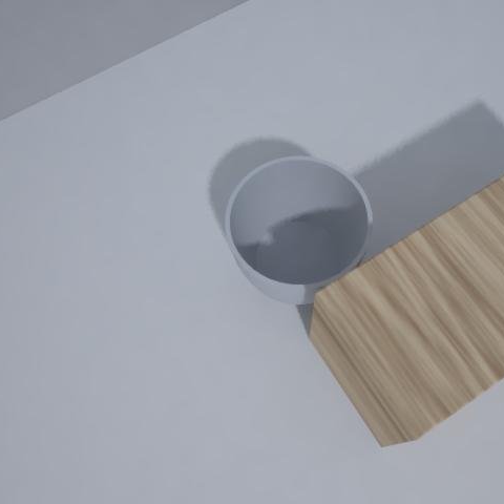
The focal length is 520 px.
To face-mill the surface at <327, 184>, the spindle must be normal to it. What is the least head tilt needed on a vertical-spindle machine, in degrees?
85
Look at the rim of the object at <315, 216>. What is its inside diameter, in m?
0.066
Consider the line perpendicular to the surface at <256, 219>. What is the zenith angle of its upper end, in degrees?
76
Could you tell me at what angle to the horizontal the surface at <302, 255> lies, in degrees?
0
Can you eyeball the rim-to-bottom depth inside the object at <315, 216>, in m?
0.053
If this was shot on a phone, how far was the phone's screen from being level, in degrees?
23
